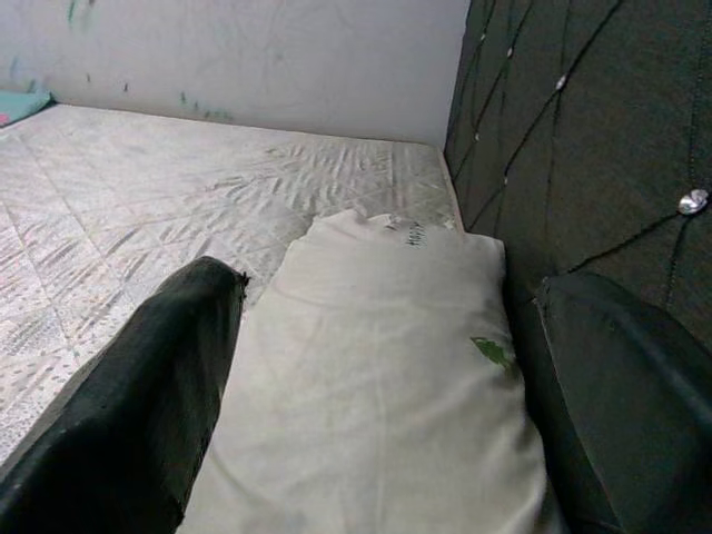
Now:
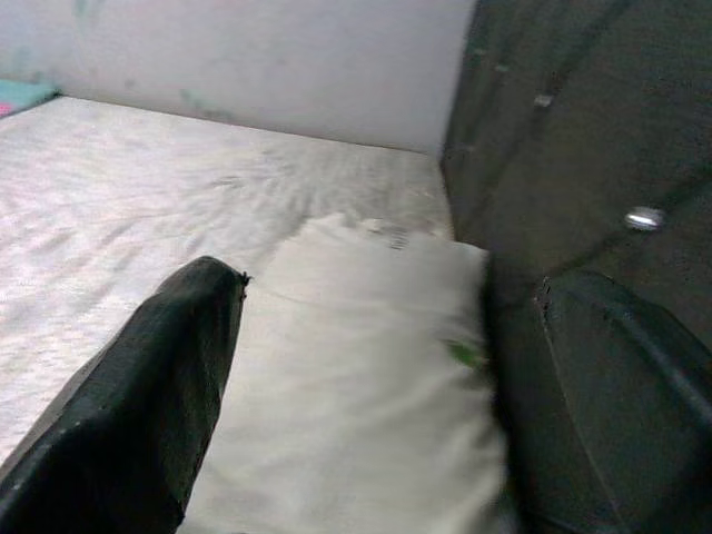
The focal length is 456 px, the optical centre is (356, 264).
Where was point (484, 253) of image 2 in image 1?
[500, 244]
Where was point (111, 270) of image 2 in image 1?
[120, 279]
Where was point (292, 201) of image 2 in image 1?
[297, 200]
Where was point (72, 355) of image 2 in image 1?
hidden
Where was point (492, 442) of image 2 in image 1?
[533, 443]
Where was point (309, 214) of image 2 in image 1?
[316, 212]
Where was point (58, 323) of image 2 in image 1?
[68, 336]
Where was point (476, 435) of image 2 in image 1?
[516, 437]
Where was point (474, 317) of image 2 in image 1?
[499, 313]
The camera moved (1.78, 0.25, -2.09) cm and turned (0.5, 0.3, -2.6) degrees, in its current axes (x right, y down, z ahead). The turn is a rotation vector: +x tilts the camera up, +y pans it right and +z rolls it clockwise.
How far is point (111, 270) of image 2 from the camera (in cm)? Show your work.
In image 1: (120, 279)
Lens distortion: small
Without the rotation = (120, 279) rotated by (-0.5, -0.3, 2.6) degrees = (116, 272)
Disparity in x = 116 - 111 = 5 px, too small to triangulate
Depth ≈ 73.0 cm
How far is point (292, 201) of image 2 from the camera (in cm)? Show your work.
In image 1: (297, 200)
Lens distortion: small
Without the rotation = (297, 200) rotated by (-0.5, -0.3, 2.6) degrees = (298, 201)
Disparity in x = 298 - 292 = 6 px, too small to triangulate
Depth ≈ 101.7 cm
